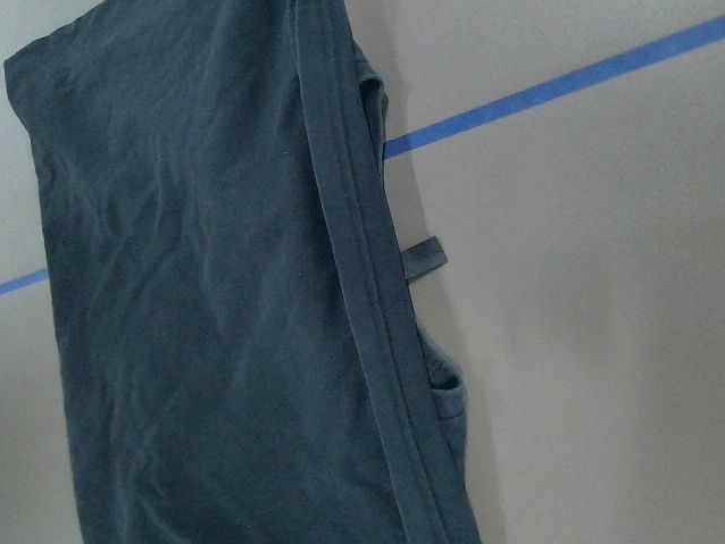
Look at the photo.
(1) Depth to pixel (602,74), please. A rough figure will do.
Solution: 25cm
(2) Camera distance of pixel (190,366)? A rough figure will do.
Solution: 38cm
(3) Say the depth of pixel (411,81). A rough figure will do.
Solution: 30cm
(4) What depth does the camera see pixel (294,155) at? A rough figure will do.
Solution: 33cm
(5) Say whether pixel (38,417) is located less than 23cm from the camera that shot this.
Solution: no
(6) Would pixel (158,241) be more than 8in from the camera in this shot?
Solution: yes
